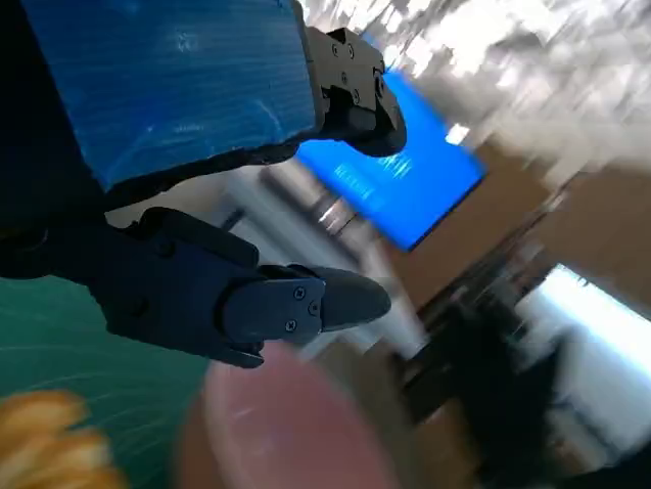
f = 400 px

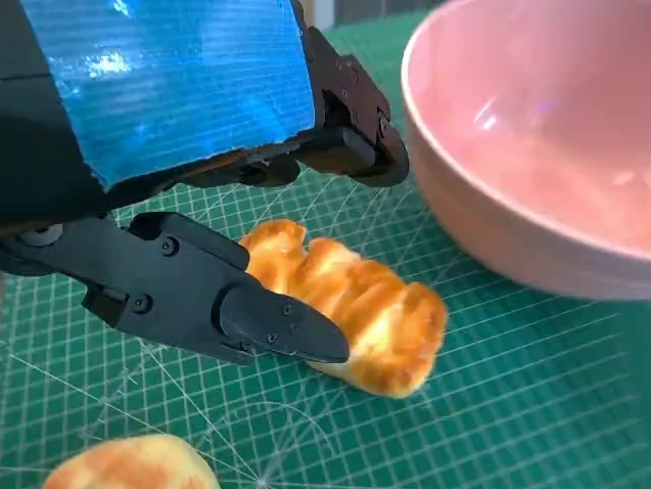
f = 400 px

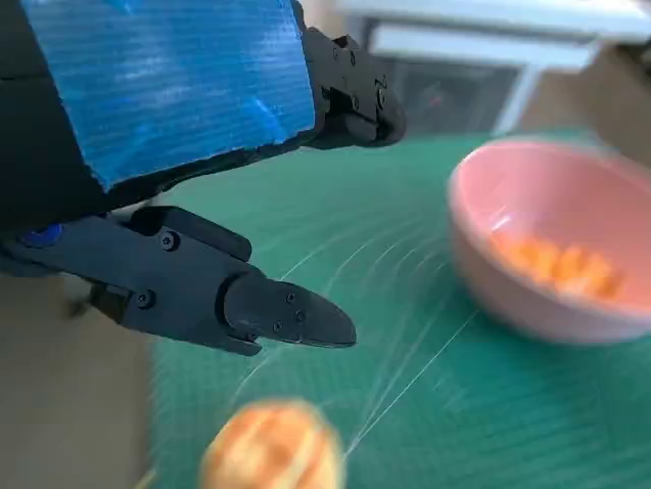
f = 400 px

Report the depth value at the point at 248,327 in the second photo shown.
The point at 248,327 in the second photo shown lies at roughly 10.1cm from the camera.

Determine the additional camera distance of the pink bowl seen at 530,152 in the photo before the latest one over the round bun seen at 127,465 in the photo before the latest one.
The depth of the pink bowl seen at 530,152 in the photo before the latest one exceeds that of the round bun seen at 127,465 in the photo before the latest one by 12.7cm.

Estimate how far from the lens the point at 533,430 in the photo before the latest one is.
Looking through the camera, the point at 533,430 in the photo before the latest one is about 19.2cm away.

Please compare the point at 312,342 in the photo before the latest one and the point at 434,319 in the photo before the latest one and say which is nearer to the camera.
For the point at 312,342 in the photo before the latest one versus the point at 434,319 in the photo before the latest one, closer to the camera is the point at 312,342 in the photo before the latest one.

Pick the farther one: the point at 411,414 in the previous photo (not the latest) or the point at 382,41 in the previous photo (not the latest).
When the point at 411,414 in the previous photo (not the latest) and the point at 382,41 in the previous photo (not the latest) are compared by camera distance, the farther is the point at 382,41 in the previous photo (not the latest).

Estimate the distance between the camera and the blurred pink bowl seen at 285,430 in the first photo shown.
The depth of the blurred pink bowl seen at 285,430 in the first photo shown is 38.8cm.

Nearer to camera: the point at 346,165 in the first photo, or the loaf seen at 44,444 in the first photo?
Looking at the point at 346,165 in the first photo and the loaf seen at 44,444 in the first photo, what sits nearer the lens is the loaf seen at 44,444 in the first photo.

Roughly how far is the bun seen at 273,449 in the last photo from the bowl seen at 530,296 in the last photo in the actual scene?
The distance separating the bun seen at 273,449 in the last photo and the bowl seen at 530,296 in the last photo is roughly 18.1cm.

